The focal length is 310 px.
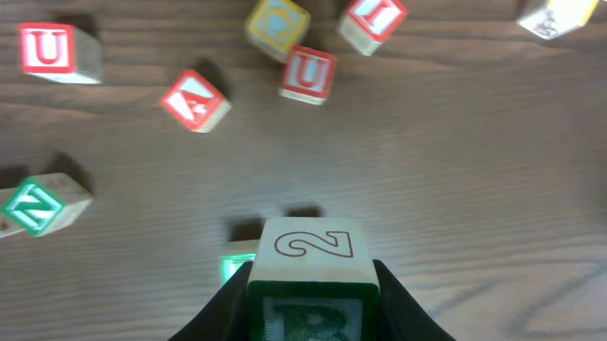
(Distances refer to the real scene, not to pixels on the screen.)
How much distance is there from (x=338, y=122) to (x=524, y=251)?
19.2 cm

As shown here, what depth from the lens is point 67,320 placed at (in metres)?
0.23

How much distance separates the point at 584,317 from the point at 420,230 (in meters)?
0.17

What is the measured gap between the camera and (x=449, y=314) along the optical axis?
256mm

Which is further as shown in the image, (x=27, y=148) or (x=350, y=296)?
(x=27, y=148)

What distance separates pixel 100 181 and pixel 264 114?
0.13 metres

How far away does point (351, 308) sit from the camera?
72mm

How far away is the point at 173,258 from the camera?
0.23m

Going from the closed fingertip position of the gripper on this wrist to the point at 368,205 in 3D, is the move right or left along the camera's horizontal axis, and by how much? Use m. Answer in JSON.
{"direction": "right", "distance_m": 0.050}

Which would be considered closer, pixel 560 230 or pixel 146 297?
pixel 146 297

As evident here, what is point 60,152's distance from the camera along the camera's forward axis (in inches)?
8.75

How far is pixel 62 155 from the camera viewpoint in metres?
0.22

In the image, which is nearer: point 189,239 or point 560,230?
point 189,239

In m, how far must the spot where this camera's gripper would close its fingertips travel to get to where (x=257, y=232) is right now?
0.15

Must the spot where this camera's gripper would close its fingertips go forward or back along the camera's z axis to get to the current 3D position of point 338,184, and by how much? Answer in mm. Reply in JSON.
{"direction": "forward", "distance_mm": 145}

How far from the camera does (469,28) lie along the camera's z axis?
0.24 meters

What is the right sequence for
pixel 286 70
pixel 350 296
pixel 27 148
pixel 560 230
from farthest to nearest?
pixel 560 230 → pixel 27 148 → pixel 286 70 → pixel 350 296

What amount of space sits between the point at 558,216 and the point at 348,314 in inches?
10.78

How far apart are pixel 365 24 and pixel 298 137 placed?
90mm

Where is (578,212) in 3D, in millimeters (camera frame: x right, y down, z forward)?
(230, 35, 258)

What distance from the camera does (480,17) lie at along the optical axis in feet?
0.78

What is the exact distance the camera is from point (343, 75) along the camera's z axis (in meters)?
0.23

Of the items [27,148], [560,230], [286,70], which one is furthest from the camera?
[560,230]

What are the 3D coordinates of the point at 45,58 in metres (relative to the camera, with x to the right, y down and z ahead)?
(-0.160, -0.070, 0.188)

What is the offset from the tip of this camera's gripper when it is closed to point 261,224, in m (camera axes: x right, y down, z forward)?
(-0.033, 0.008, 0.143)

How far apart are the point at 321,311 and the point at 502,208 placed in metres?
0.24

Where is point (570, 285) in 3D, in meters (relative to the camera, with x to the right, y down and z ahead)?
(0.228, 0.099, 0.263)
